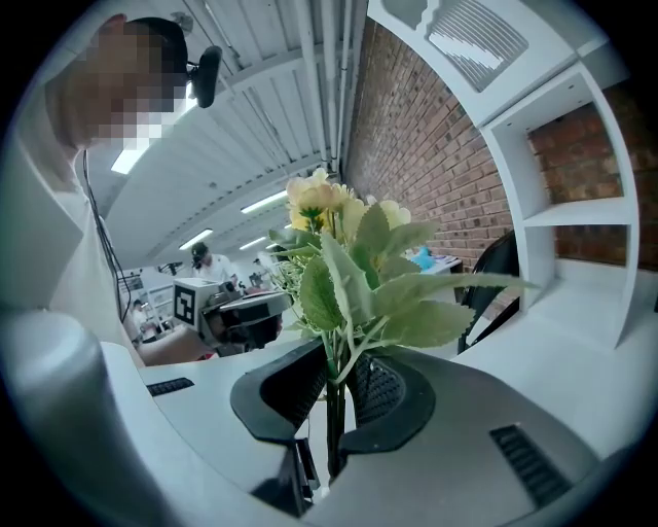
Compared with the surface at (352, 211), is the surface at (352, 121) farther from the camera? Yes.
Compared with the surface at (244, 152), is the surface at (243, 183) farther from the camera? Yes.
Compared with the surface at (263, 154), is the surface at (203, 325) farther from the camera? No.
How far is the surface at (353, 143) from me, looking through this camera in m? Just the number. 1.86
Find the real distance, not the image one, between the surface at (243, 183) and the surface at (352, 121). Answer in m. Just the number. 2.28
The surface at (352, 211) is how far from the surface at (263, 154) in m? Just the number. 2.87
The surface at (203, 325) from the surface at (353, 143), distance in m? Just the number. 2.48
